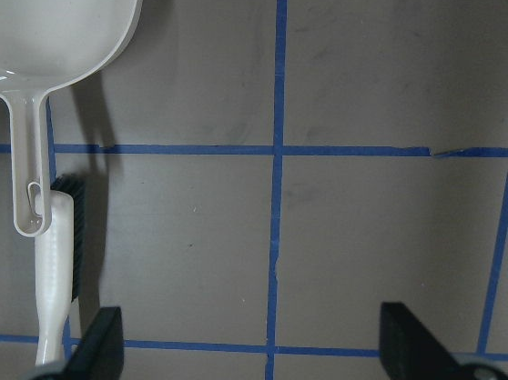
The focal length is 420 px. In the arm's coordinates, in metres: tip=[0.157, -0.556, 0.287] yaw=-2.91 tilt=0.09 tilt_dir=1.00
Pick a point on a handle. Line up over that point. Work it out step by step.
Handle: pixel (29, 147)
Spot straight below the gripper: (248, 173)
Error right in the image ≈ -0.193 m
Error up in the image ≈ 0.039 m
Image right, in the arm's axes = (cos(yaw), sin(yaw)) = (cos(-2.91), sin(-2.91)) = (-0.973, -0.230)
Image up, in the arm's axes = (-sin(yaw), cos(yaw)) = (0.230, -0.973)
Move = error right · image right + error up · image up = -0.193 · (-0.973, -0.230) + 0.039 · (0.230, -0.973) = (0.197, 0.006) m
Goal = tip + move = (0.157, -0.556) + (0.197, 0.006) = (0.354, -0.550) m
Distance to move = √(0.197² + 0.006²) = 0.197 m
Lined up before the move (within 0.02 m)? 0.197 ≥ 0.02, so no
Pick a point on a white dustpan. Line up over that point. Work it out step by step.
White dustpan: pixel (25, 18)
Spot straight below the gripper: (248, 173)
Error right in the image ≈ -0.222 m
Error up in the image ≈ 0.162 m
Image right, in the arm's axes = (cos(yaw), sin(yaw)) = (cos(-2.91), sin(-2.91)) = (-0.973, -0.230)
Image up, in the arm's axes = (-sin(yaw), cos(yaw)) = (0.230, -0.973)
Move = error right · image right + error up · image up = -0.222 · (-0.973, -0.230) + 0.162 · (0.230, -0.973) = (0.253, -0.107) m
Goal = tip + move = (0.157, -0.556) + (0.253, -0.107) = (0.410, -0.663) m
Distance to move = √(0.253² + (-0.107)²) = 0.275 m
Lined up before the move (within 0.02 m)? 0.275 ≥ 0.02, so no
